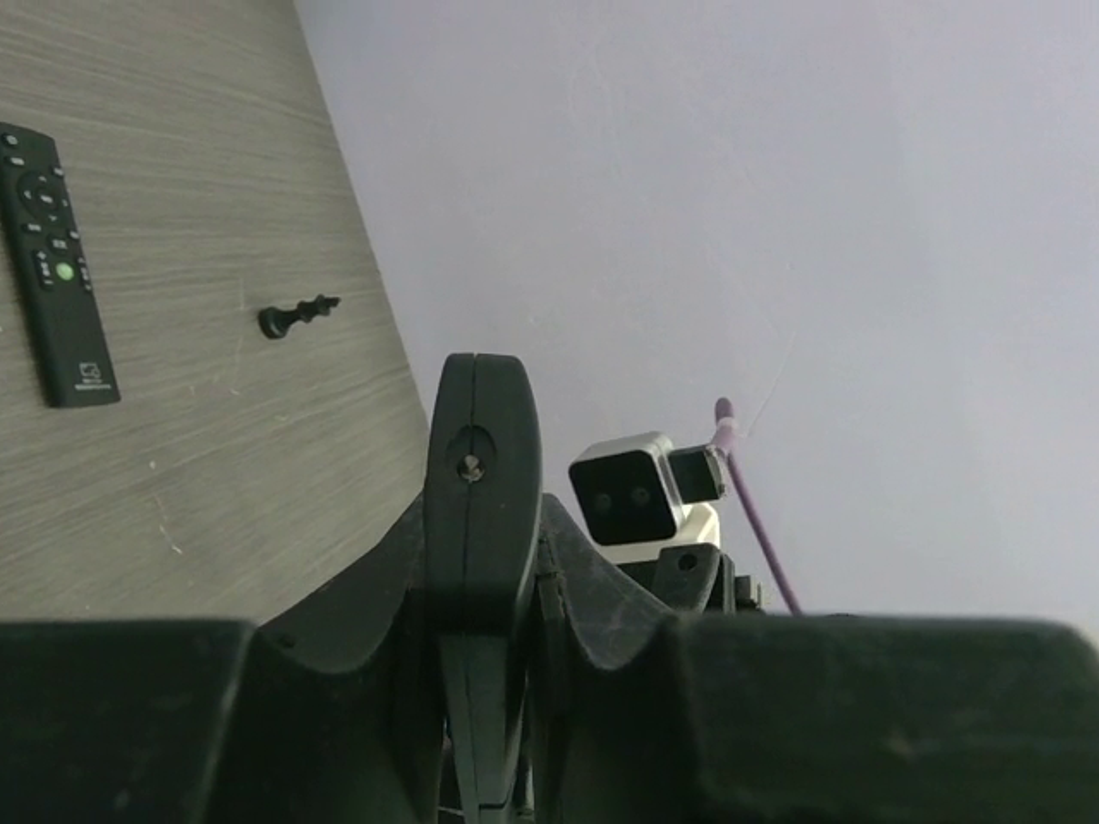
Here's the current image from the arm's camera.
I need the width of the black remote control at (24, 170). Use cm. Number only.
3.6

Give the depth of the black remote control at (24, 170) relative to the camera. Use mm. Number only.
385

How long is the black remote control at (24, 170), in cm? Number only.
15.1

